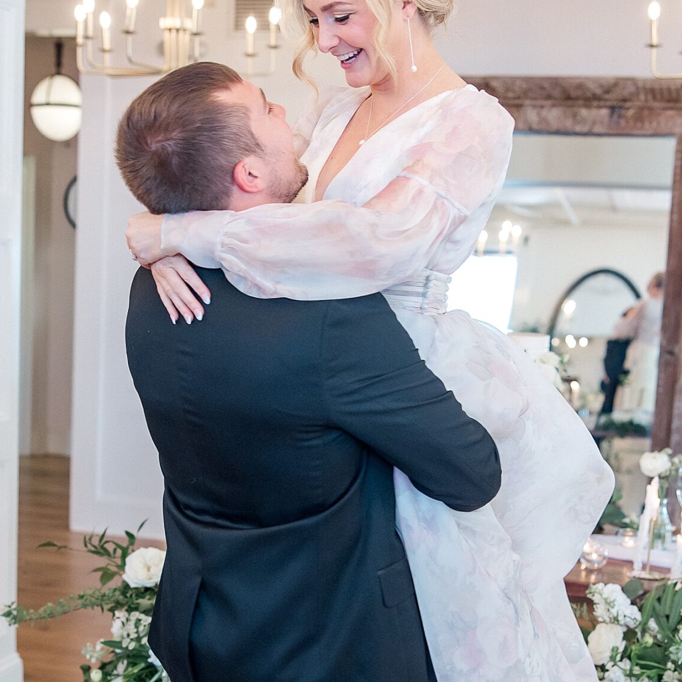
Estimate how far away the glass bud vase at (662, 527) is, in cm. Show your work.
Edges: (665, 499), (662, 549)
True span ≈ 13.5 cm
Span in pixels = √((665 − 662)² + (549 − 499)²) = 50 px
Focal length ≈ 1280 px
Depth = focal length × true span ÷ span in pixels = 1280 × 13.5 ÷ 50 = 345.6 cm
